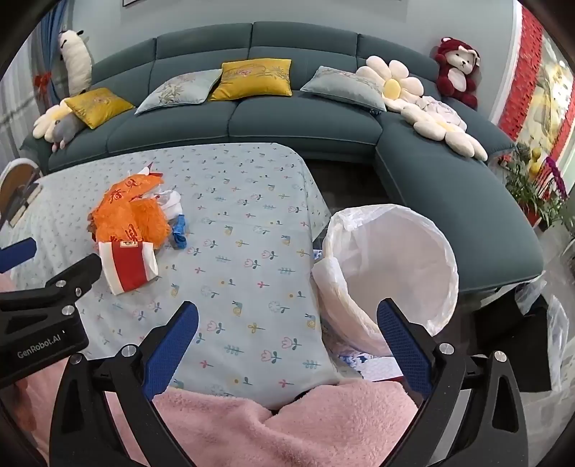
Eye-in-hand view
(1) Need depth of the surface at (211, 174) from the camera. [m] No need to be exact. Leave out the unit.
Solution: 0.46
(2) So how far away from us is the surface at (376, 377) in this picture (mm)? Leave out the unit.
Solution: 423
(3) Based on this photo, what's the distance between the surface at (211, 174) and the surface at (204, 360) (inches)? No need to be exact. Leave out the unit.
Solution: 15
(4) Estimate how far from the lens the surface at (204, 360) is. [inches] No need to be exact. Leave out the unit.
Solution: 9
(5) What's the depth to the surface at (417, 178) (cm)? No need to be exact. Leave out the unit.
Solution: 64
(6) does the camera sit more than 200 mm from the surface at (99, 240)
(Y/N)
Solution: Y
